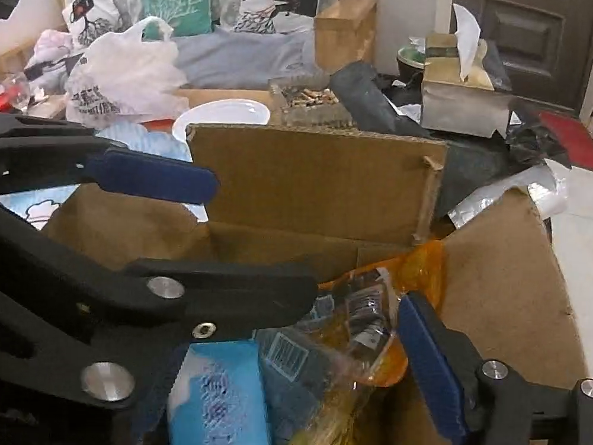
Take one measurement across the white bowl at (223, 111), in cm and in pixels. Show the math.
Physical span ≈ 14.6 cm
Opposite edges: (172, 127), (266, 106)
Apparent span = √((266 - 172)² + (127 - 106)²) = 96 px
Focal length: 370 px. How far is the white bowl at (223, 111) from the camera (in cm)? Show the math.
Distance from the camera = focal length · physical span / apparent span = 370 · 14.6 / 96 = 56.3 cm
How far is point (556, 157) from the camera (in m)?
0.32
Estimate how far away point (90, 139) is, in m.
0.13
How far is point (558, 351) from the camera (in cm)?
9.5
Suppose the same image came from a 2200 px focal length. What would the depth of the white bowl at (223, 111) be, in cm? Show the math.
Distance from the camera = focal length · physical span / apparent span = 2200 · 14.6 / 96 = 334.6 cm
